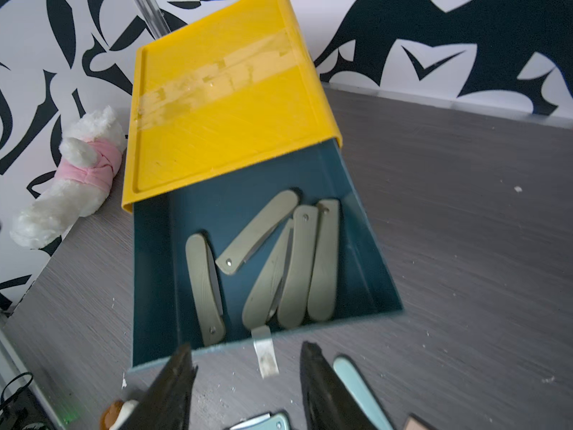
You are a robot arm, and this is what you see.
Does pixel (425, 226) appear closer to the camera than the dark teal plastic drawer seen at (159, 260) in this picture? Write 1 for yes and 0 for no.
0
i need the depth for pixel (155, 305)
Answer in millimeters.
around 194 mm
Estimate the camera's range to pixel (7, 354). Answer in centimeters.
around 39.4 cm
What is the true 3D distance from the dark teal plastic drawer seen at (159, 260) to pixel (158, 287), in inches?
around 0.9 in
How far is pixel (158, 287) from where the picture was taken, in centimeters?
around 20.3 cm
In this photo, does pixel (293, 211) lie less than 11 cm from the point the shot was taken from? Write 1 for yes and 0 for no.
0
